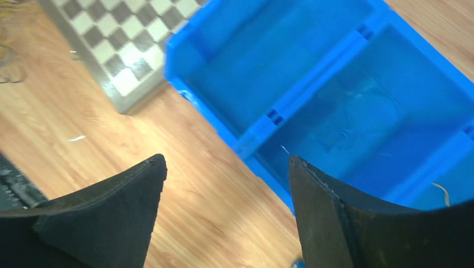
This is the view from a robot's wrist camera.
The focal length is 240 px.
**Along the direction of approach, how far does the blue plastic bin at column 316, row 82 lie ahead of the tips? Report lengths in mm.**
129 mm.

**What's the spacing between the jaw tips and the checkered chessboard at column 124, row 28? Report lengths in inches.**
13 in.

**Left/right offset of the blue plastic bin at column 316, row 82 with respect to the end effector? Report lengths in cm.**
Right: 10 cm.

